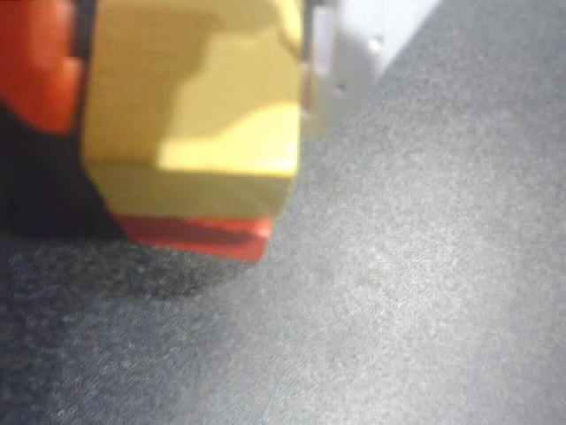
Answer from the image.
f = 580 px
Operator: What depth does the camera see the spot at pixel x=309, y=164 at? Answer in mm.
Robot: 104 mm
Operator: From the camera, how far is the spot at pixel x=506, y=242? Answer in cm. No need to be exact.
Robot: 10 cm
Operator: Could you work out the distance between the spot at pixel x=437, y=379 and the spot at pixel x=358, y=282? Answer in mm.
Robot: 21 mm
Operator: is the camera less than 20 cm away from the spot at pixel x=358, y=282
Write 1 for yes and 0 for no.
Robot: 1
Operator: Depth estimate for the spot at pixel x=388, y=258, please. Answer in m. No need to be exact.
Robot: 0.10 m
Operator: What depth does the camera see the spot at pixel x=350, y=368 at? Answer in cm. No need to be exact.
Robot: 10 cm
